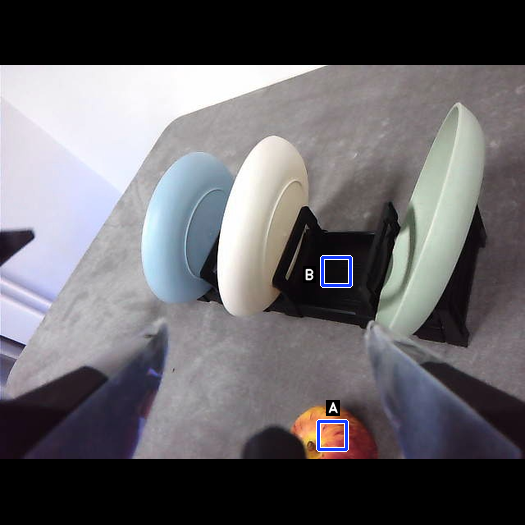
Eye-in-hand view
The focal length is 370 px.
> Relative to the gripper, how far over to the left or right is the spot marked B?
right 0.082 m
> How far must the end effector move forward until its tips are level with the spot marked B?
0.293 m
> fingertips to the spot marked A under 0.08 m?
no
